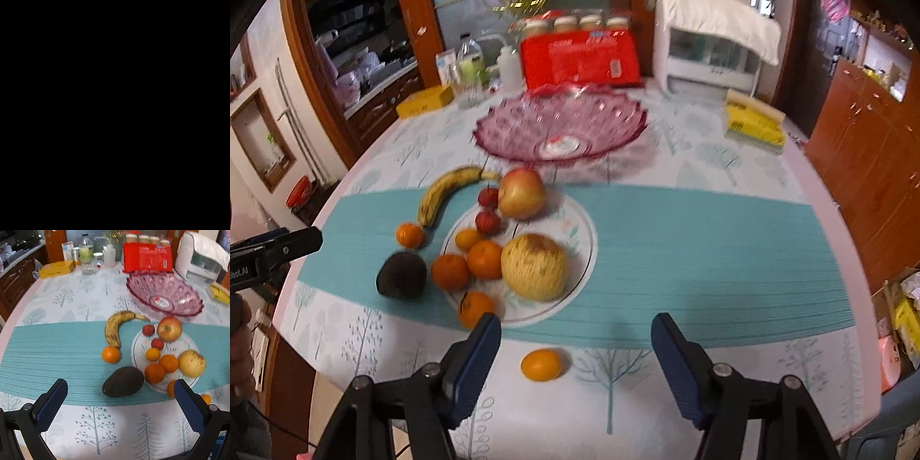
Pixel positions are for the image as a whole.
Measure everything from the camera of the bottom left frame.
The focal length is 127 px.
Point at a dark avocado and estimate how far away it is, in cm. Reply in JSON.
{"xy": [123, 381], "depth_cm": 21.6}
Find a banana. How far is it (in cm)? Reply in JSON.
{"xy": [115, 328], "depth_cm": 31.1}
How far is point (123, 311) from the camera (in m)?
0.344
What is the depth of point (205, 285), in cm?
57.8
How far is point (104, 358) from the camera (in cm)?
26.2
